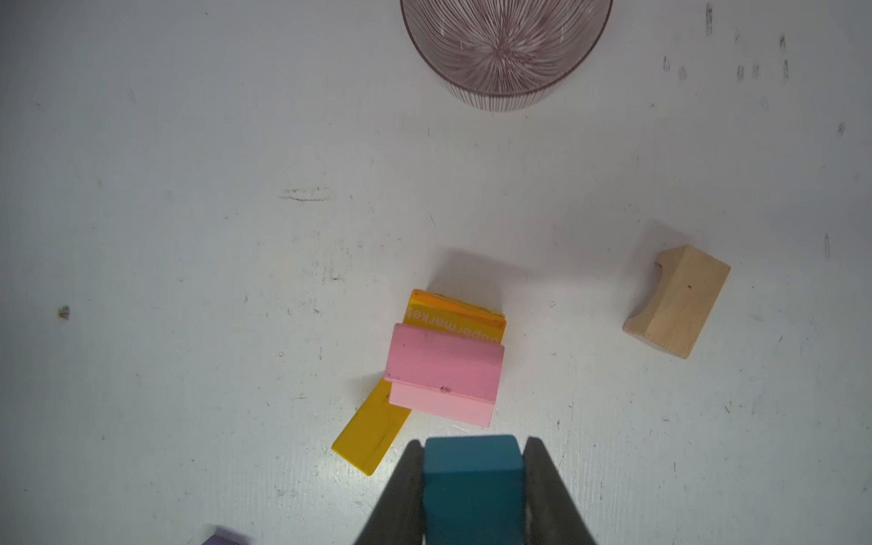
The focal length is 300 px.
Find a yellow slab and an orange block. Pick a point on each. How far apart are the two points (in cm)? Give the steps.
Yellow slab: at (373, 437), depth ≈ 19.0 cm
Orange block: at (456, 311), depth ≈ 17.3 cm
Offset in the image plane ≈ 9.2 cm
Depth offset = 19.0 − 17.3 = 1.7 cm
Straight-line distance = √(offset in the image plane² + depth offset²) = √(9.2² + 1.7²) = 9.4 cm
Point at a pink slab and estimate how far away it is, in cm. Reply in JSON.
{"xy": [444, 373], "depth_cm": 15.1}
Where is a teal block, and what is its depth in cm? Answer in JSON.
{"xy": [472, 487], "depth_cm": 8.3}
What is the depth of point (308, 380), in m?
0.219
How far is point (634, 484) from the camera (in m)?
0.207
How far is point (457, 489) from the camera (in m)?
0.082
